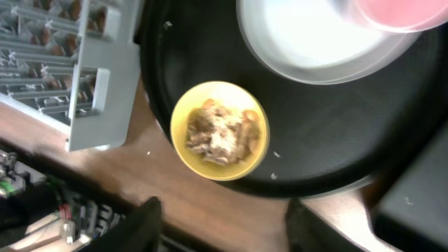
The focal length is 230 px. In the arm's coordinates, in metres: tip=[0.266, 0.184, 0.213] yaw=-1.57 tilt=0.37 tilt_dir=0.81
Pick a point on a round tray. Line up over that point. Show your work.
Round tray: pixel (352, 127)
Where the gripper would land: (265, 126)
Gap right in the picture ≈ 0.102 m
Gap up in the picture ≈ 0.001 m
Picture right, in the arm's axes = (cos(yaw), sin(yaw)) = (cos(-1.57), sin(-1.57)) = (0.001, -1.000)
Picture up, in the arm's axes = (-sin(yaw), cos(yaw)) = (1.000, 0.001)
Move = gap right · picture right + gap up · picture up = 0.102 · (0.001, -1.000) + 0.001 · (1.000, 0.001) = (0.001, -0.102) m
Goal = tip + move = (0.266, 0.184) + (0.001, -0.102) = (0.267, 0.082) m
Distance to move = √(0.001² + (-0.102)²) = 0.102 m
Lined up before moving (within 0.02 m)? 0.102 ≥ 0.02, so no
